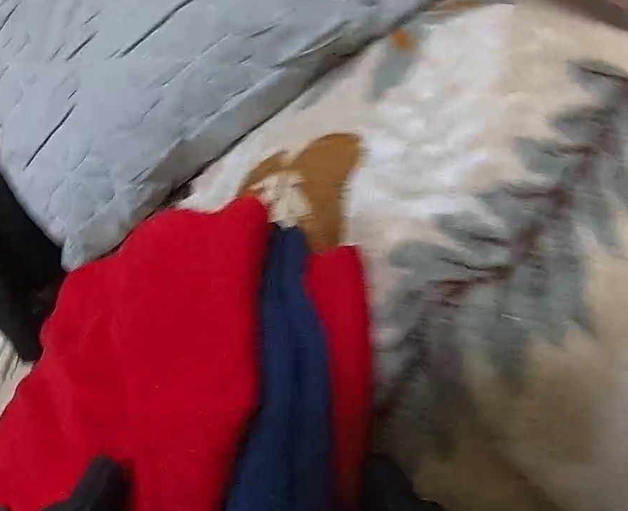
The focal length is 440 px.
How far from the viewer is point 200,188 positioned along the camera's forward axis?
0.299 metres

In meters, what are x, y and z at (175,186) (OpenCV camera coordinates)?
(-0.102, -0.055, 0.318)

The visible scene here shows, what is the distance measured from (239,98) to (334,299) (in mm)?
195

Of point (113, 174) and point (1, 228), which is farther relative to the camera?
point (1, 228)

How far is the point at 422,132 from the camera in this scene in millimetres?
174

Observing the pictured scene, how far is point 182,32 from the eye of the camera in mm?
255

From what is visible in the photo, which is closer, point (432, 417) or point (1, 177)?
point (432, 417)

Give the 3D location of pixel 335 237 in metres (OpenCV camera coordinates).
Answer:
(0.008, -0.007, 0.168)

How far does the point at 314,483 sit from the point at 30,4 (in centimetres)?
39.1

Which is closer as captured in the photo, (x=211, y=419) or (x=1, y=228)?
(x=211, y=419)

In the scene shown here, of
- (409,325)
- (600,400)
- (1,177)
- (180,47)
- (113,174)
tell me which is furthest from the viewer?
(1,177)

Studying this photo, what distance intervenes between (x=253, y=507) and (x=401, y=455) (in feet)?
0.138

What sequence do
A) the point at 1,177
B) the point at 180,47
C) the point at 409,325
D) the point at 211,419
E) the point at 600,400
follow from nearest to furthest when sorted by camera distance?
the point at 600,400 < the point at 211,419 < the point at 409,325 < the point at 180,47 < the point at 1,177

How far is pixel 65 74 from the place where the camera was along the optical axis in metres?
0.275

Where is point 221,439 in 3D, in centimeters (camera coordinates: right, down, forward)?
(-2.1, 4.3, 9.4)

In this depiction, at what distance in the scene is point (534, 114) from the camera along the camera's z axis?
137 mm

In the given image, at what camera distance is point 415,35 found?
0.759 feet

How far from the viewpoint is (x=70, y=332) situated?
0.500ft

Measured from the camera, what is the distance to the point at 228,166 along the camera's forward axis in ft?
0.941

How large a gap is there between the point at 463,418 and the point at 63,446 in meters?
0.124

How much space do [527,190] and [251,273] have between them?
90 mm

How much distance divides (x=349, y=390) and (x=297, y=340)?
0.065ft

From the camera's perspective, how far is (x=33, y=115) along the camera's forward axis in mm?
290
